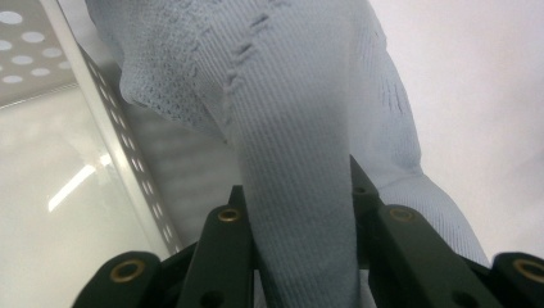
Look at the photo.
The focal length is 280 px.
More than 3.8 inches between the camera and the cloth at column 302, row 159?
no
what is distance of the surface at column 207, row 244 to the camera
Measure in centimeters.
6.4 centimeters from the camera.
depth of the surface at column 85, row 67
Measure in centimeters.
Its depth is about 11.7 centimeters.
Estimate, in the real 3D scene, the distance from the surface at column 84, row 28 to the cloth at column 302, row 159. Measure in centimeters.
Looks like 21.0 centimeters.
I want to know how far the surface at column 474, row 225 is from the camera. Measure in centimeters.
Its depth is about 26.3 centimeters.
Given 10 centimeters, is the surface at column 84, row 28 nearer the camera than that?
no
